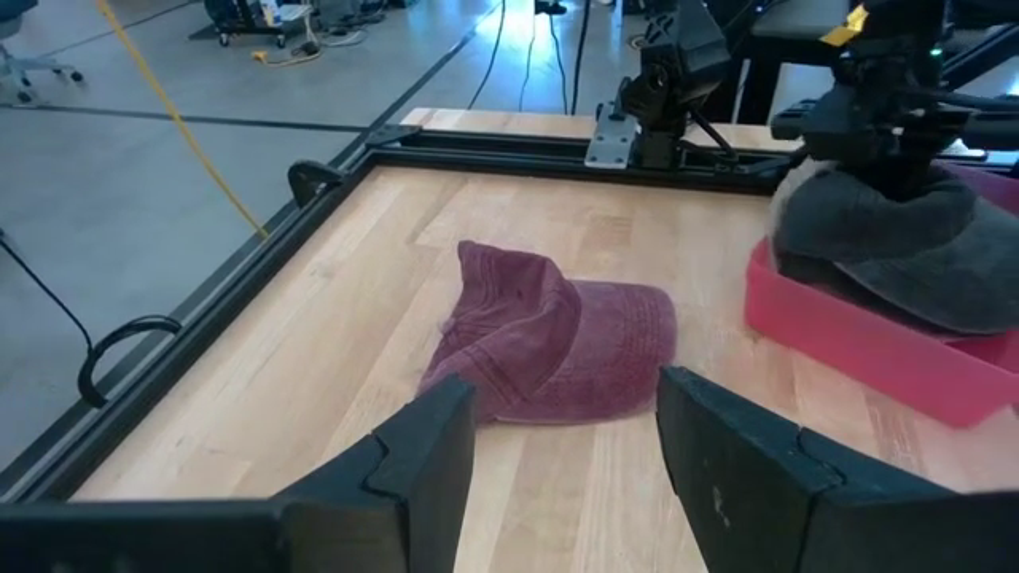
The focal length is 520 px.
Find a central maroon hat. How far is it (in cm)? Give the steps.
Position in the image: (561, 343)
Edges: (532, 422), (571, 283)
Span in pixels = √((571 - 532)² + (422 - 283)²) = 144 px
True span ≈ 10.9 cm
Distance = focal length × true span / span in pixels = 520 × 10.9 / 144 = 39.4 cm
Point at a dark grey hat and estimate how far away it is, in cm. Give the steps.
Position in the image: (925, 249)
Edges: (886, 300), (944, 171)
Span in pixels = √((944 - 886)² + (300 - 171)²) = 141 px
True span ≈ 10.0 cm
Distance = focal length × true span / span in pixels = 520 × 10.0 / 141 = 36.9 cm
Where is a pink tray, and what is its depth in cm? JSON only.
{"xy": [949, 376], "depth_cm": 33.2}
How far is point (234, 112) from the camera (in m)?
3.179
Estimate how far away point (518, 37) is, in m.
3.894
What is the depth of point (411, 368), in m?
0.425
